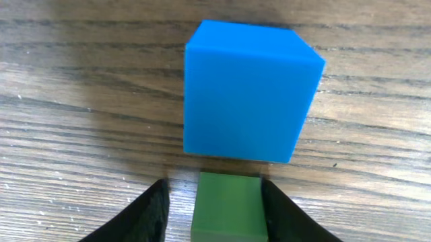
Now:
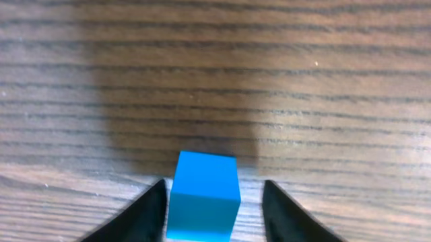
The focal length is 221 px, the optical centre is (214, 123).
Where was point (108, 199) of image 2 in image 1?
[104, 117]
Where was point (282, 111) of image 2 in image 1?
out of view
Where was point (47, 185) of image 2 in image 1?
[21, 97]
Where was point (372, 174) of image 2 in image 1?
out of view
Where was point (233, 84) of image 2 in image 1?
out of view
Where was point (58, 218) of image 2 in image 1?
[48, 147]
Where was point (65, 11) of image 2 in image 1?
out of view
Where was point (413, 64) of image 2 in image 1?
out of view
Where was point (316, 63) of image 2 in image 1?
out of view
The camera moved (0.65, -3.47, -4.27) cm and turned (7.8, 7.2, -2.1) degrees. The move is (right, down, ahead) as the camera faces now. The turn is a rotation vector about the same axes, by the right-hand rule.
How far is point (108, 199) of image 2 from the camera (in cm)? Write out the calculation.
Same point in image 1: (104, 117)
Lens distortion: small
Without the rotation = (104, 117) rotated by (-7.8, -7.2, 2.1) degrees = (66, 143)
Disparity in y = 143 - 199 = -56 px
Pixels from centre = 143 - 123 = 20 px
Depth = (focal length * move down - pixels from centre * move ahead) / disparity = (221 * (-3.47) - 20 * (-4.27)) / (-56) = (-766.87 - (-85.4)) / (-56) = -681.47 / (-56) = 12.2 cm
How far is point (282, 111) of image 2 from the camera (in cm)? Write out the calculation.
Same point in image 1: out of view, so can't triangulate
Depth ~ 10.1 cm
